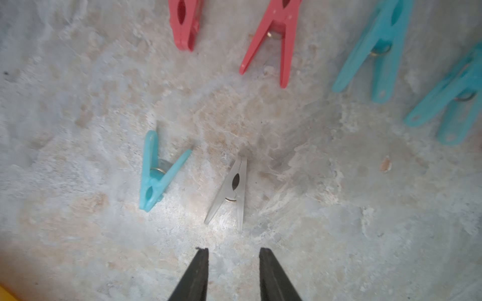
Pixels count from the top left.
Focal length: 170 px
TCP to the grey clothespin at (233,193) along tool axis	1.7 inches
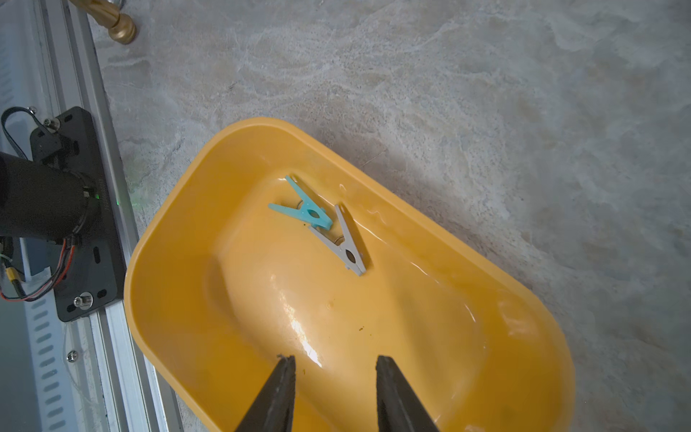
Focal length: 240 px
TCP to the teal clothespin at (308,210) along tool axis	5.0 inches
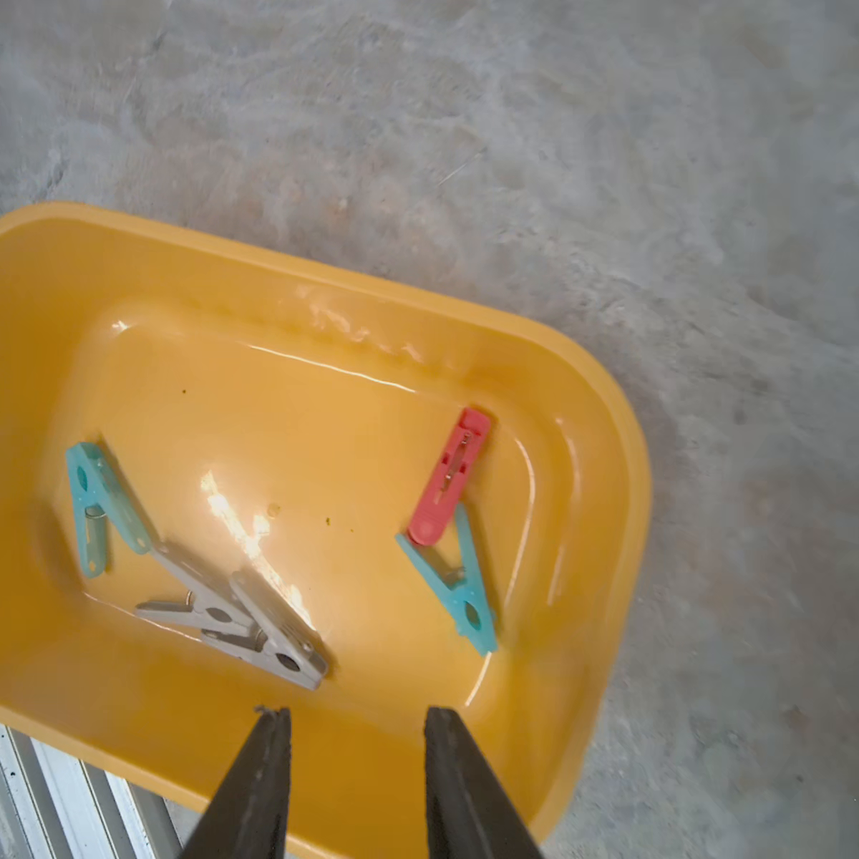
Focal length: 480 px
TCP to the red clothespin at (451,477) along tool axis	4.3 inches
